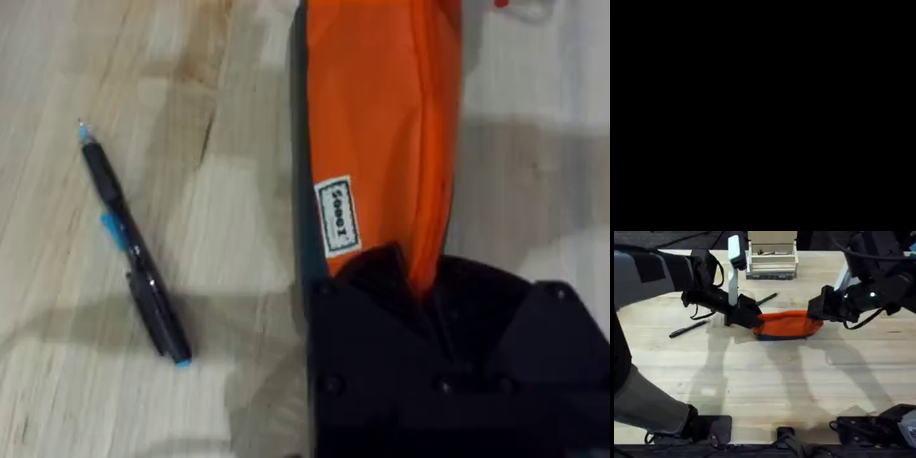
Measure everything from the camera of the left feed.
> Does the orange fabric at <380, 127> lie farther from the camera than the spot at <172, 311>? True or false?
False
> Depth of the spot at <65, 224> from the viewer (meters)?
About 0.245 meters from the camera.
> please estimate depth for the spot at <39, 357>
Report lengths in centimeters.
Its depth is about 22.5 centimeters.
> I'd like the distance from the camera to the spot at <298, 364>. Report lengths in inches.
The depth is 9.6 inches.
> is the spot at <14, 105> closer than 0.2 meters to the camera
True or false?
False
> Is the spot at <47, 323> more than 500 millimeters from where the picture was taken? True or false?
False
